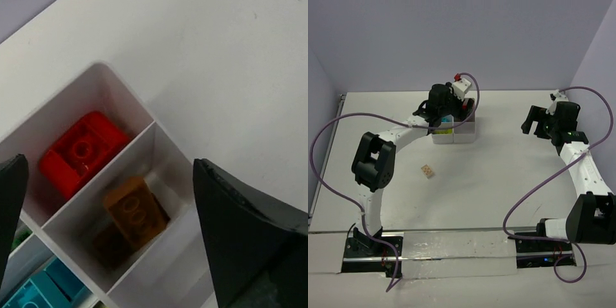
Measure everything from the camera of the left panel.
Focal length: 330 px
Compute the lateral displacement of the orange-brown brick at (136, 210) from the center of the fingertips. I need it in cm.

Maybe 1.6 cm right.

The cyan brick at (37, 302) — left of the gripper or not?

Yes

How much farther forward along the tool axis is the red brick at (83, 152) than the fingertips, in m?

Approximately 0.049 m.

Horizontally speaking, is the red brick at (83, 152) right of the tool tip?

No

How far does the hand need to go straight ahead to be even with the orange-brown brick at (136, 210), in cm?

Close to 1.9 cm.

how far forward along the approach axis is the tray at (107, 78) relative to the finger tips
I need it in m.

Looks like 0.074 m.

